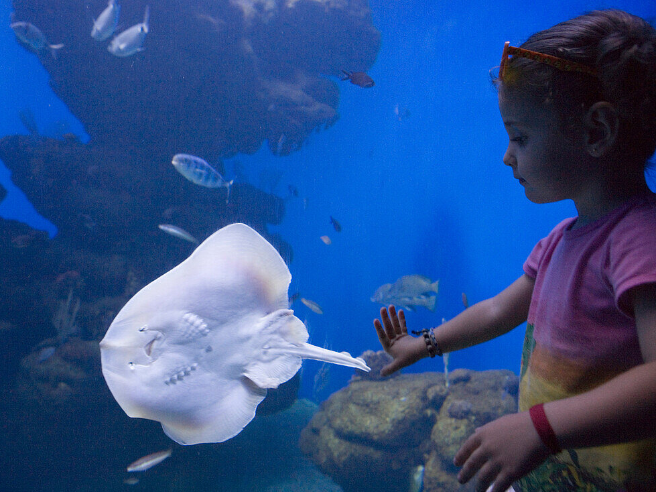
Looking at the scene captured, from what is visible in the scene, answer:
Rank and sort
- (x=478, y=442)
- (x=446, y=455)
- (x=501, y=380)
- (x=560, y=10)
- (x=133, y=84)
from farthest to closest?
(x=560, y=10) → (x=133, y=84) → (x=501, y=380) → (x=446, y=455) → (x=478, y=442)

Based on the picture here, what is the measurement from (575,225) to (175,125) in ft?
25.4

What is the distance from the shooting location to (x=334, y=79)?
9984 millimetres

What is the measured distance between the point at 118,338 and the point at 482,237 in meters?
14.4

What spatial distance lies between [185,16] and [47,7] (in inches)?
103

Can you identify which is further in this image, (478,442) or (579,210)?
(579,210)

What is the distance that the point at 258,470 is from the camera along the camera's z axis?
5543mm

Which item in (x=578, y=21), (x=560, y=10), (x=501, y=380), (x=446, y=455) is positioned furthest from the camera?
(x=560, y=10)

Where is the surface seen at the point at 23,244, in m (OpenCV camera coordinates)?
(-4.70, -0.02, 5.42)

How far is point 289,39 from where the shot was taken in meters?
7.98

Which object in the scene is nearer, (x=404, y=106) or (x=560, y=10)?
(x=560, y=10)

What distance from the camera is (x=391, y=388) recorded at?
5.49m

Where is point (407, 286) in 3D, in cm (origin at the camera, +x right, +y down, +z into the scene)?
(158, 80, 702)

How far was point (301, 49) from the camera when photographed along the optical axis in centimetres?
826

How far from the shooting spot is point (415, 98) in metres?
13.9

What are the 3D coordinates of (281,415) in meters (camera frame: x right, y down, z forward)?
(-1.01, 3.70, 7.72)

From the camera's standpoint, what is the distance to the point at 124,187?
6485 millimetres

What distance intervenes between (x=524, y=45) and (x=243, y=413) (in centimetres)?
133

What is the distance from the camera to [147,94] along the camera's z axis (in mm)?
6978

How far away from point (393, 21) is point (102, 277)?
10461mm

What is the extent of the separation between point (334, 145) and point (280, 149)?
9.56 m

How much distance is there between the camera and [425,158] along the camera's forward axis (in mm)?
15403

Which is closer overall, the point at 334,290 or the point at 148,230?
the point at 148,230
